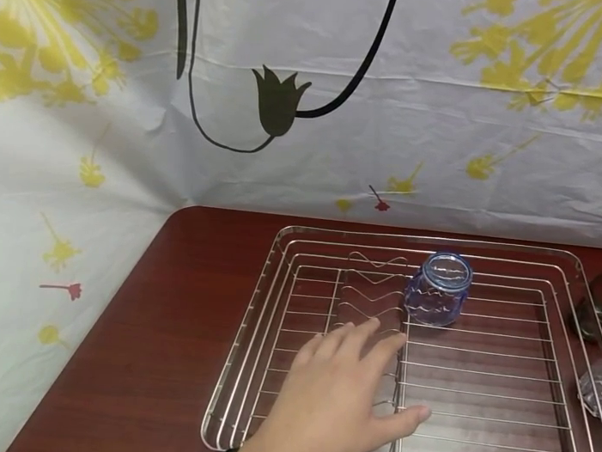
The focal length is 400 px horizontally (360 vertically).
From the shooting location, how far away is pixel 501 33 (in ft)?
1.304

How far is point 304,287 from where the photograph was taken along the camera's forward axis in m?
0.620

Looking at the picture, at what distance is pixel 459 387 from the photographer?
48.0 cm

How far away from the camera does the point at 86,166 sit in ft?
1.866

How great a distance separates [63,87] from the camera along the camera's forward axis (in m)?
0.485

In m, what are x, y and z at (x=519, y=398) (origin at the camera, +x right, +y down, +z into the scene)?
(0.269, 0.238, 0.453)

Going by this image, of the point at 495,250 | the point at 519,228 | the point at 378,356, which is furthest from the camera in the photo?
the point at 519,228

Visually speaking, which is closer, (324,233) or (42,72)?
(42,72)

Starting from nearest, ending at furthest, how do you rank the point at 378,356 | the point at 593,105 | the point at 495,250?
1. the point at 378,356
2. the point at 593,105
3. the point at 495,250

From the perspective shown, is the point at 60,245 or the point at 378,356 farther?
the point at 60,245

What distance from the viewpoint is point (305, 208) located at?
704 mm

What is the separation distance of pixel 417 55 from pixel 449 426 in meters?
0.475

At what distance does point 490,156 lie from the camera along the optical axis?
514 mm

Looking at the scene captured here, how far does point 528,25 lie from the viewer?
0.384 m

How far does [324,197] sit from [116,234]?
12.16 inches

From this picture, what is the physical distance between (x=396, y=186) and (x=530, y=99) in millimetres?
226

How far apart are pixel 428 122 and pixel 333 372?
0.354 metres

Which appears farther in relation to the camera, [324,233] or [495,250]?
[324,233]

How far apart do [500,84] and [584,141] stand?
14.4 cm

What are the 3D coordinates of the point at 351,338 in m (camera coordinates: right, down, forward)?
(0.047, 0.117, 0.369)

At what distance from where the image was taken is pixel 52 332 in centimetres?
54.5

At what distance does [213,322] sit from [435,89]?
45.3 cm

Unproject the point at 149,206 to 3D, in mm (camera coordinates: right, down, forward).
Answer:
(-237, -34, 700)
